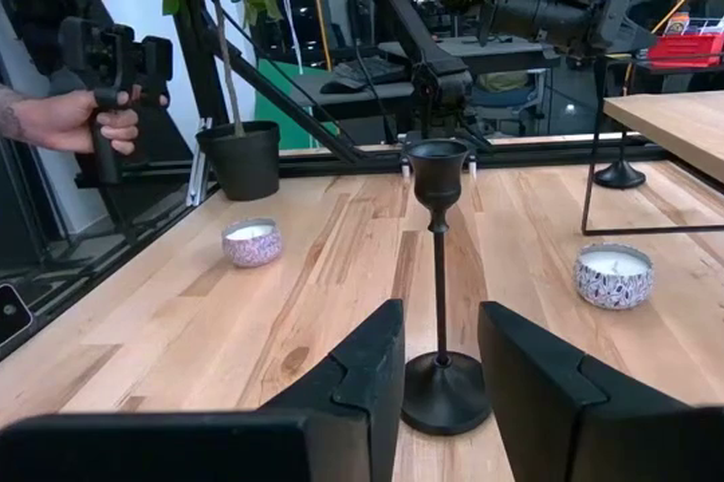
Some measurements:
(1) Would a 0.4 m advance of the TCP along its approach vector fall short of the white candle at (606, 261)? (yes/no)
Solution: No
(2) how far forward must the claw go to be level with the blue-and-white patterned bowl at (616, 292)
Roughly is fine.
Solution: Roughly 0.22 m
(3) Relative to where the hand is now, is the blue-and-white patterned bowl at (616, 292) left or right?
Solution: Right
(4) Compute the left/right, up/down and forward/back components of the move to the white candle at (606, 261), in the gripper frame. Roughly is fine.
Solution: Right by 0.16 m, down by 0.09 m, forward by 0.25 m
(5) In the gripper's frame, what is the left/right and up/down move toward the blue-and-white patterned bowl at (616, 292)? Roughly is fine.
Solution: Right by 0.15 m, down by 0.10 m
